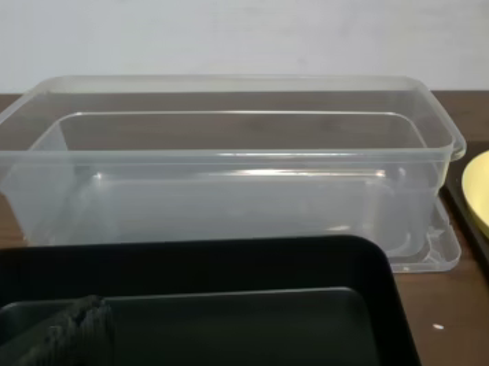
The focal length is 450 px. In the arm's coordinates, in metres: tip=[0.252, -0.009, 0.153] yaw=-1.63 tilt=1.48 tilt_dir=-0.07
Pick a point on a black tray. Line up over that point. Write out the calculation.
Black tray: at (201, 272)
Where the gripper would land: below the picture
Gap right in the picture: about -0.061 m
Gap up in the picture: about 0.154 m
Picture right, in the arm's axes = (cos(yaw), sin(yaw)) = (cos(-1.63), sin(-1.63)) = (-0.059, -0.998)
Picture up, in the arm's axes = (-sin(yaw), cos(yaw)) = (0.998, -0.059)
Move = gap right * picture right + gap up * picture up = -0.061 * (-0.059, -0.998) + 0.154 * (0.998, -0.059) = (0.157, 0.052) m
Goal = tip + move = (0.252, -0.009) + (0.157, 0.052) = (0.409, 0.043) m
Length of the move = sqrt(0.157^2 + 0.052^2) = 0.165 m
Lined up before the move (within 0.02 m)? 0.165 >= 0.02, so no
